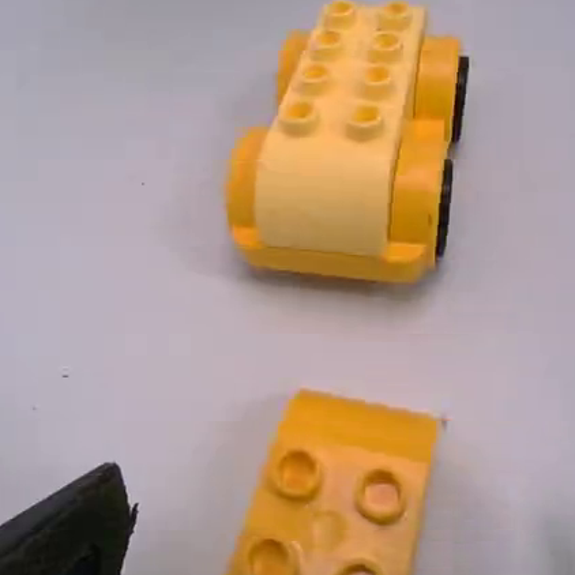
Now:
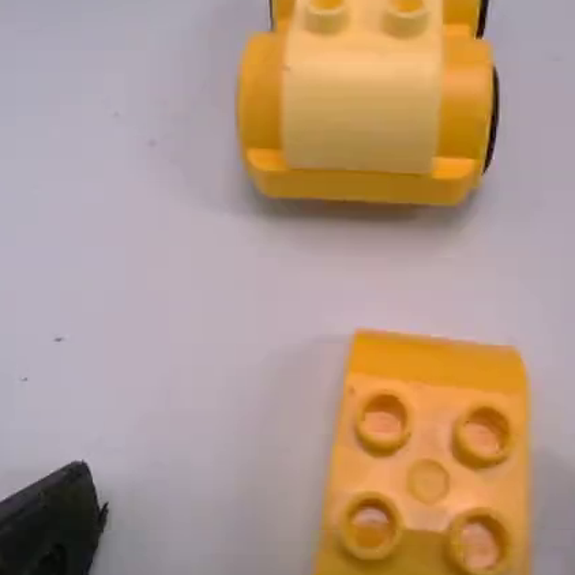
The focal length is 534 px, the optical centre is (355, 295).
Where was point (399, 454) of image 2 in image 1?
[307, 504]
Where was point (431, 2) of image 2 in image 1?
[391, 110]
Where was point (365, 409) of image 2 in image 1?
[284, 462]
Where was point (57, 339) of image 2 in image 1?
[63, 377]
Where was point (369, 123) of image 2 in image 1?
[328, 212]
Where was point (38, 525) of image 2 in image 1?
on the gripper
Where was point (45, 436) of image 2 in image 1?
[38, 458]
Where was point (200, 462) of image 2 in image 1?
[159, 494]
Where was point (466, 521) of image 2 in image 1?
[353, 569]
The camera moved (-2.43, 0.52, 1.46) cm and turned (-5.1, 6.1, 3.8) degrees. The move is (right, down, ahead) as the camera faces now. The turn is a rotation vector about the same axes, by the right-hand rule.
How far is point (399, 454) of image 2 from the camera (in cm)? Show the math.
In image 1: (307, 504)
Lens distortion: small
Corrected for the turn = (307, 504) rotated by (5.1, -6.1, -3.8) degrees = (264, 458)
Disparity in x = 264 - 399 = -135 px
Pixels from centre = 264 - 355 = -91 px
Depth = (focal length * move right - pixels from centre * move ahead) / disparity = (534 * (-2.43) - (-91) * 1.46) / (-135) = (-1297.62 - (-132.86)) / (-135) = -1164.76 / (-135) = 8.6 cm
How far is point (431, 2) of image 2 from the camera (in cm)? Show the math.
In image 1: (391, 110)
Lens distortion: small
Corrected for the turn = (391, 110) rotated by (5.1, -6.1, -3.8) degrees = (320, 55)
Disparity in x = 320 - 431 = -111 px
Pixels from centre = 320 - 355 = -35 px
Depth = (focal length * move right - pixels from centre * move ahead) / disparity = (534 * (-2.43) - (-35) * 1.46) / (-111) = (-1297.62 - (-51.1)) / (-111) = -1246.52 / (-111) = 11.2 cm
